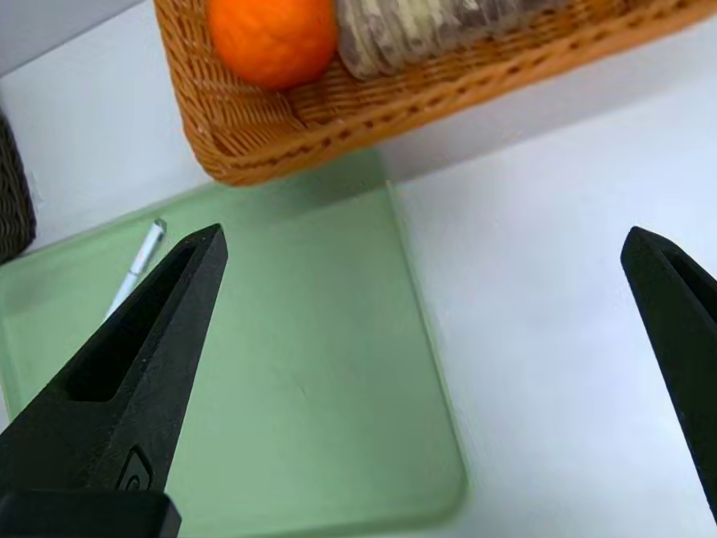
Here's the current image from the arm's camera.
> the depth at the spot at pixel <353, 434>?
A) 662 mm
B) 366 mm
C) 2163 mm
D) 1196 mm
B
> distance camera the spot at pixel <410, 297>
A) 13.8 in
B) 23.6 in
A
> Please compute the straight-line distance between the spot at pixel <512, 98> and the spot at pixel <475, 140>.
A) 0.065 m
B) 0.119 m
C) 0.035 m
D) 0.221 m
C
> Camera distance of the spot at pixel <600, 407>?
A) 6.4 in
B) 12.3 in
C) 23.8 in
B
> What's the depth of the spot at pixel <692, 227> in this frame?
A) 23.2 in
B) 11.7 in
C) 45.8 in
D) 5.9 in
B
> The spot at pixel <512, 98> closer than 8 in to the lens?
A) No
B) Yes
A
